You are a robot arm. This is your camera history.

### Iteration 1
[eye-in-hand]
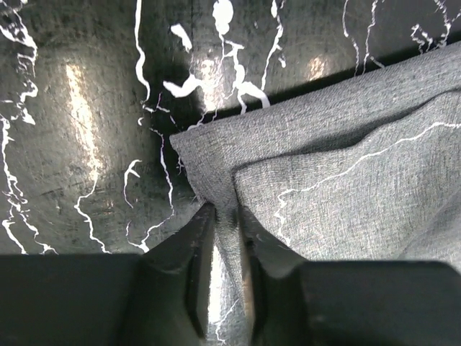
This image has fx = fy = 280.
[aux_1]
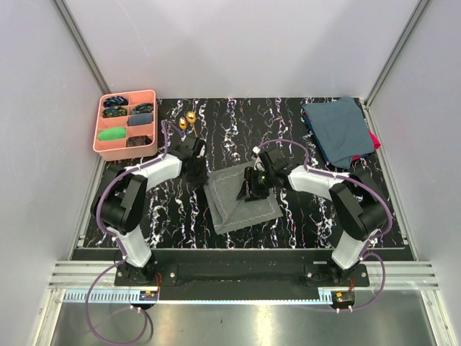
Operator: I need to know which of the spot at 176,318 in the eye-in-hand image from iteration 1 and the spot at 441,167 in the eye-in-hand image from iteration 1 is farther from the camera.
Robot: the spot at 441,167 in the eye-in-hand image from iteration 1
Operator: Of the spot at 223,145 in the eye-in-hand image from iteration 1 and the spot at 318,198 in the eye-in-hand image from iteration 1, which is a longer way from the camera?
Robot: the spot at 318,198 in the eye-in-hand image from iteration 1

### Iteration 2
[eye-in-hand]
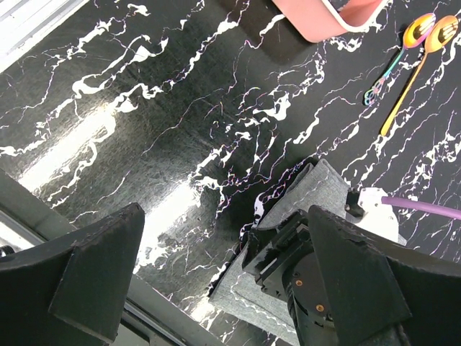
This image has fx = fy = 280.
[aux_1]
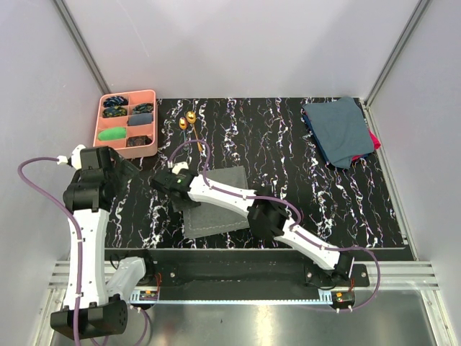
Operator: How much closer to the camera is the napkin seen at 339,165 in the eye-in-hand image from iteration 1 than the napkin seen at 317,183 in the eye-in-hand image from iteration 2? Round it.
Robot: 26 cm
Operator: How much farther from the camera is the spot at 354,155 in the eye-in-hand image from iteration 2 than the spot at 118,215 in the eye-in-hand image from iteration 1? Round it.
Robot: 29 cm
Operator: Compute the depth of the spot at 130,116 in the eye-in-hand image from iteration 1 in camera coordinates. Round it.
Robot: around 13 cm
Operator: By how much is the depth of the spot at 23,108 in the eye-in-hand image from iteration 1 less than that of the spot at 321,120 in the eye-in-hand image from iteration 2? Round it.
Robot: 29 cm
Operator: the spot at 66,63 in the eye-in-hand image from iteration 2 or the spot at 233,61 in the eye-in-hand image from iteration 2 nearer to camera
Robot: the spot at 66,63 in the eye-in-hand image from iteration 2
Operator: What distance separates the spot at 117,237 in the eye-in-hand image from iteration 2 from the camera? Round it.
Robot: around 11 cm
